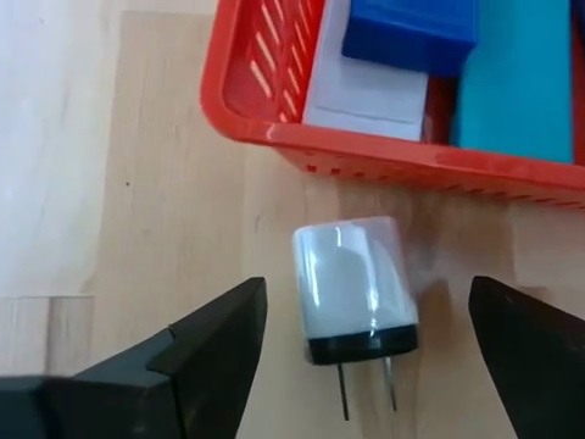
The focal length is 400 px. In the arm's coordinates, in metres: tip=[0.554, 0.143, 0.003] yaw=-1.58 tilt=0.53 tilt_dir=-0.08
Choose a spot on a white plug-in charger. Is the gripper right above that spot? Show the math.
White plug-in charger: pixel (350, 287)
Going straight down, the gripper lands at: (371, 291)
Error right in the image ≈ -0.007 m
Error up in the image ≈ 0.000 m
Image right, in the arm's axes = (cos(yaw), sin(yaw)) = (cos(-1.58), sin(-1.58)) = (-0.009, -1.000)
Image up, in the arm's axes = (-sin(yaw), cos(yaw)) = (1.000, -0.009)
Move = error right × image right + error up × image up = -0.007 × (-0.009, -1.000) + 0.000 × (1.000, -0.009) = (0.000, 0.007) m
New position = tip + move = (0.554, 0.143) + (0.000, 0.007) = (0.554, 0.150) m
Length of the move = √(0.000² + 0.007²) = 0.007 m
Lined up (within 0.02 m)? 0.007 < 0.02, so yes
